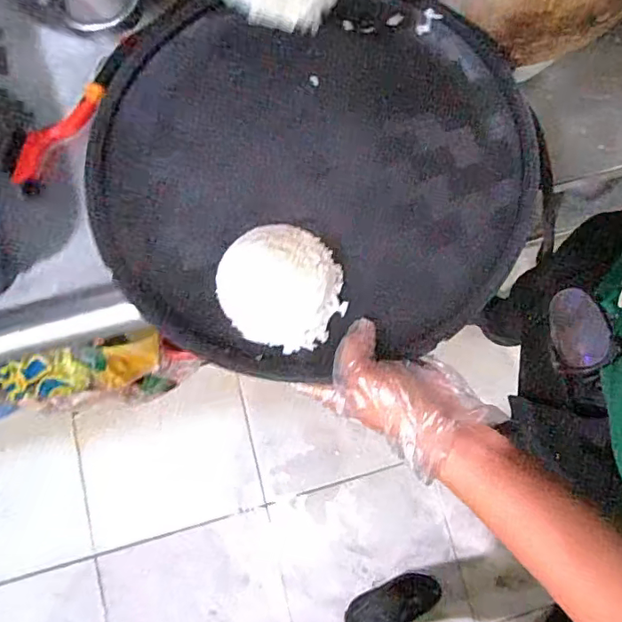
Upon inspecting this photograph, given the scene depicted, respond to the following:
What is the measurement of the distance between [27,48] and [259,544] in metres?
1.15

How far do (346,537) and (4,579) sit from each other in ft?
2.73

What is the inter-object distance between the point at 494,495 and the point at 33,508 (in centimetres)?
149.8

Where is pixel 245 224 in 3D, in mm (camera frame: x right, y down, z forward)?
(-48, -71, 441)

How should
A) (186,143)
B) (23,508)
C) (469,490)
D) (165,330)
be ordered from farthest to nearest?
1. (23,508)
2. (186,143)
3. (165,330)
4. (469,490)

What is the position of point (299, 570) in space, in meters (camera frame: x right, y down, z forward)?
(-0.014, 0.634, 1.337)

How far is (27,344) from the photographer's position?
0.46m

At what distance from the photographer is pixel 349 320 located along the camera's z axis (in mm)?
407

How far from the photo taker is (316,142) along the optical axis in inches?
17.87

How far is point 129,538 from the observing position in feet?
4.62

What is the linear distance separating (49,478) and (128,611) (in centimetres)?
41.1

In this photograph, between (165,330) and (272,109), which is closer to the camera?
(165,330)

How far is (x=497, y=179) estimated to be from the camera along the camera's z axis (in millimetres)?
414

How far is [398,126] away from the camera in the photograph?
0.44 m

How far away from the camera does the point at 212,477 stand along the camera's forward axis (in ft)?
4.53

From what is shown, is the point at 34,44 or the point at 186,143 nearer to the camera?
the point at 186,143

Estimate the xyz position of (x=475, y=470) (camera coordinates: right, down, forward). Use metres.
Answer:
(0.110, 0.105, 0.336)

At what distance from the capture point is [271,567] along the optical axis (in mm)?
1346

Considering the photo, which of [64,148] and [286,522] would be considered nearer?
[64,148]

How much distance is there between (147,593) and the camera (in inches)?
53.87

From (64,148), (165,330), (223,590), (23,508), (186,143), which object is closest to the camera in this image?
(165,330)

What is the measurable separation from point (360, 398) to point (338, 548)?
3.657 feet

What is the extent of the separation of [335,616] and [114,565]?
0.55m
